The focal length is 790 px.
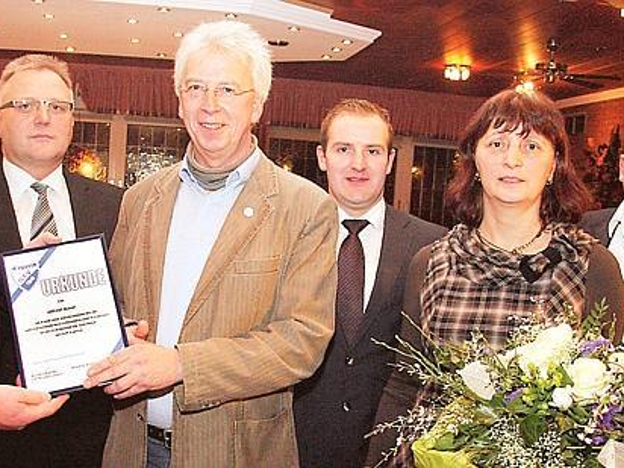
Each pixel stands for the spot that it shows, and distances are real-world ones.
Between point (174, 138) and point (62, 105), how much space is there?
9354 mm

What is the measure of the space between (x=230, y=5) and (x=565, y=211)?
19.6 ft

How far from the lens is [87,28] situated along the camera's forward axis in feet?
27.7

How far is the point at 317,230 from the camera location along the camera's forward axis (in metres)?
2.11

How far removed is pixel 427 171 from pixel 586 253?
11.6 meters

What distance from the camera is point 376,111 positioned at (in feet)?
9.88

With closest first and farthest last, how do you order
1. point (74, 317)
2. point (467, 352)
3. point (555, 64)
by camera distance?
point (467, 352)
point (74, 317)
point (555, 64)

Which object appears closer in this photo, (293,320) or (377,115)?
(293,320)

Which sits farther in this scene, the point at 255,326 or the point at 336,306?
the point at 336,306

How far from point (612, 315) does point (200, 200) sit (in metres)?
1.14

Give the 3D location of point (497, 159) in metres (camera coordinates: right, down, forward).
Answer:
(0.51, -0.20, 2.20)

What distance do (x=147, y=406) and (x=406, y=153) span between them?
11.7 m

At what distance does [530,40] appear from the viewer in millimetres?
8436

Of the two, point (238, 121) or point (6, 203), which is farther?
point (6, 203)

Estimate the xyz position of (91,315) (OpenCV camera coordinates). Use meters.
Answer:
(-0.55, 0.21, 1.94)

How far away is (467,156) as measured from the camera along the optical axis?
2365 millimetres

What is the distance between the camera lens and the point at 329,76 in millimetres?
11714

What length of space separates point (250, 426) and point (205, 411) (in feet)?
0.42

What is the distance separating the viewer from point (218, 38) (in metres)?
2.08

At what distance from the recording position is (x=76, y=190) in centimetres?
284

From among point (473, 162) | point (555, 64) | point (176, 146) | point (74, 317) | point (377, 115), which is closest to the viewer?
point (74, 317)

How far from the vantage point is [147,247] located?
2111mm

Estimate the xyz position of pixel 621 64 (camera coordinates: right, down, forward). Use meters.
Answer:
(3.71, -2.04, 9.67)
